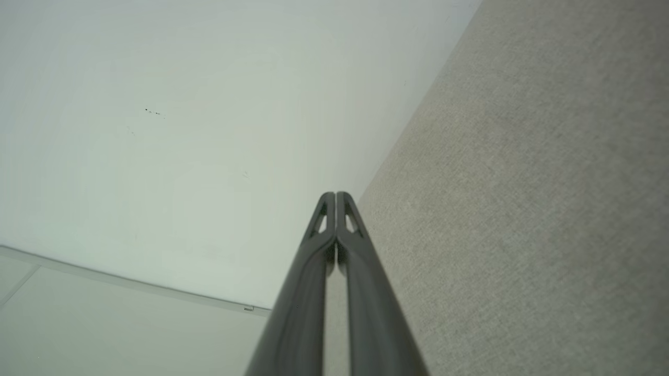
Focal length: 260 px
(1) Estimate how far from the lens the spot at pixel [472, 189] is.
Solution: 21.4 cm, roughly.
(2) Estimate depth: the spot at pixel [586, 75].
Solution: Roughly 15.6 cm from the viewpoint.
(3) depth from camera for the spot at pixel [423, 286]
Solution: I'd say 22.8 cm.
(4) Along the viewing direction, how far away is the spot at pixel [532, 90]?
Solution: Around 19.2 cm.
(5) the camera and the spot at pixel [269, 262] more than 200 cm apart?
Solution: no
(6) For this image, determine the depth of the spot at pixel [333, 78].
Solution: 56.6 cm.
